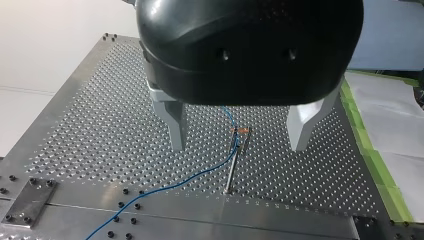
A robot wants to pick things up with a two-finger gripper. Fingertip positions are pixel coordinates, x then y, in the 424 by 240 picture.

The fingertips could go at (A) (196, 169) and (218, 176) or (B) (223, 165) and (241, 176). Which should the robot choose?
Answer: B

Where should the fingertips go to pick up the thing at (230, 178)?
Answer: [[224, 169], [239, 174]]

